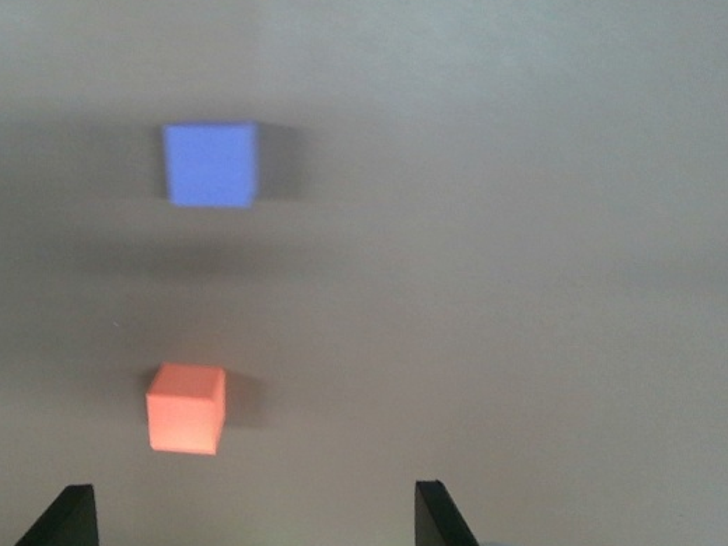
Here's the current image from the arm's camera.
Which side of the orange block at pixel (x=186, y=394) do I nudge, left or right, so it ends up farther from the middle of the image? right
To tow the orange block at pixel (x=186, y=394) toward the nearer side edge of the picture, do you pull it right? no
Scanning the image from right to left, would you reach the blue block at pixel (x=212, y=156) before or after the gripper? after
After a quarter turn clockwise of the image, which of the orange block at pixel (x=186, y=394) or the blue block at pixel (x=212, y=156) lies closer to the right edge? the blue block
